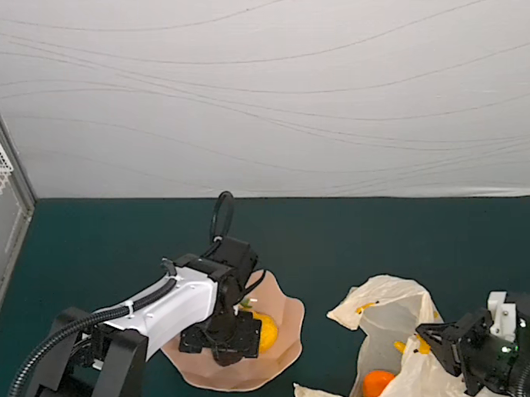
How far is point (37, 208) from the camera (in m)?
1.254
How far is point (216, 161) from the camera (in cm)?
118.5
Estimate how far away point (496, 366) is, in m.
0.659
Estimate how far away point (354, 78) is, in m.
1.040
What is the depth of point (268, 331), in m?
0.974
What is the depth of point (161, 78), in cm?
104.7
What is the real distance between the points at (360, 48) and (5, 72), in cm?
64.8
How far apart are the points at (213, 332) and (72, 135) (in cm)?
58.9
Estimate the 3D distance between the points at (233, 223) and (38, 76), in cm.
50.0
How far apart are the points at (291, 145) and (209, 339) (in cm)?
49.7
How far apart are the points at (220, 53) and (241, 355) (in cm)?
52.8
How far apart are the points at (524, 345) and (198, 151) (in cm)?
77.5
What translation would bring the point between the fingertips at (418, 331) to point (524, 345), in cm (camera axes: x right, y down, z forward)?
7.0, -0.9, -17.6
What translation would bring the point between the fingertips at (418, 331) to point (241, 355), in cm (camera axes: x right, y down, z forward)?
-25.2, 4.9, 8.6
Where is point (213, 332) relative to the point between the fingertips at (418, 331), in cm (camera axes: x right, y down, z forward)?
-29.0, 0.7, 3.4
